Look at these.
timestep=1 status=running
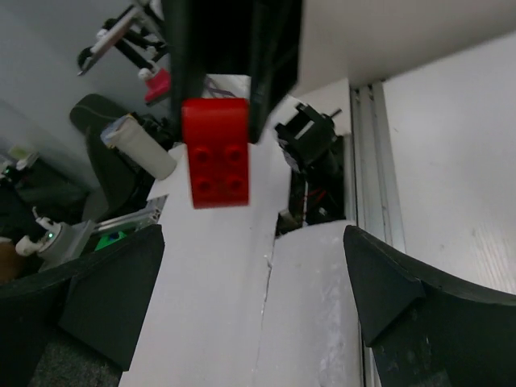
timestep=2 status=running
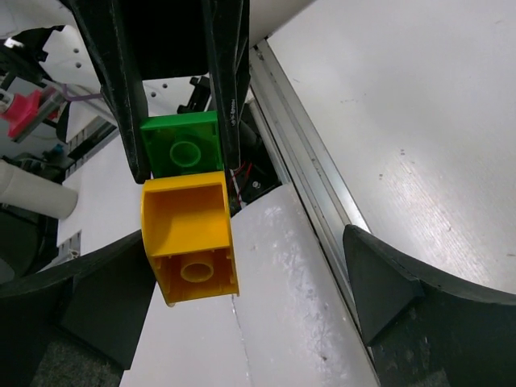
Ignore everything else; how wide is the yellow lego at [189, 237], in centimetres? 3.1 cm.
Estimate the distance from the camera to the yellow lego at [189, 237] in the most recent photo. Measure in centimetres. 11.8 cm.
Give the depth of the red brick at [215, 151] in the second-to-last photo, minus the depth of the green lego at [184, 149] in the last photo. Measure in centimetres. 2.7 cm.
